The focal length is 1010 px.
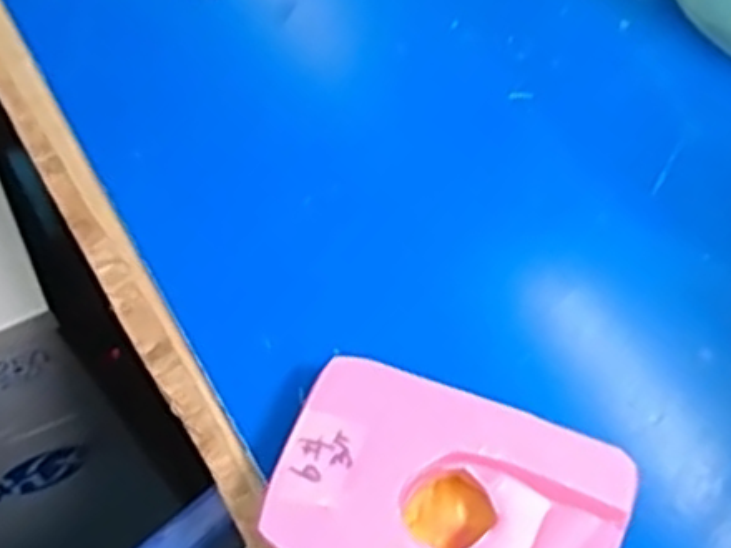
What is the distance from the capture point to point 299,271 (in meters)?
0.272

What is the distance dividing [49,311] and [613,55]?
0.263 m

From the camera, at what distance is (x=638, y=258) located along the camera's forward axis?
0.271m

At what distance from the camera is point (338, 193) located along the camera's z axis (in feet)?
0.919

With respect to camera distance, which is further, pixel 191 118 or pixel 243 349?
pixel 191 118

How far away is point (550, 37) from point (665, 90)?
3.6 centimetres

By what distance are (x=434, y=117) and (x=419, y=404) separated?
0.336 ft

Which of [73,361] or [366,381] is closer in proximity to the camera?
[366,381]

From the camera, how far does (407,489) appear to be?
8.38 inches

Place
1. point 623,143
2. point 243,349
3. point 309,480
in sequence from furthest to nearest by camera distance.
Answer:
point 623,143, point 243,349, point 309,480

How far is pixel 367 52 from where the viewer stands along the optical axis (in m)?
0.298

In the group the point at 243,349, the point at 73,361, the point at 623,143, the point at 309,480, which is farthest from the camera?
the point at 73,361

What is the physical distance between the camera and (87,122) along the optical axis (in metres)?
0.291

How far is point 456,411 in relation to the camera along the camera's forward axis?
21.6 cm

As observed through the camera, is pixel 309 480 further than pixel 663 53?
No

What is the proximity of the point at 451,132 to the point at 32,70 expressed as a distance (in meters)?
0.125

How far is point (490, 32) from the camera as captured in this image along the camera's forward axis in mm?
302

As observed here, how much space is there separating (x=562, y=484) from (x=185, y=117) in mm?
153

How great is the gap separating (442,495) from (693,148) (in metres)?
0.124

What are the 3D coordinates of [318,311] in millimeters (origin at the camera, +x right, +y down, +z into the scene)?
(-13, 10, 266)

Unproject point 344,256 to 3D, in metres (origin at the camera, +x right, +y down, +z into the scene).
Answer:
(-0.006, -0.005, 0.274)

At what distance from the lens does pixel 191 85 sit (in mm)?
297

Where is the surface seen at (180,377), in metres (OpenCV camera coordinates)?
(-0.047, 0.027, 0.257)
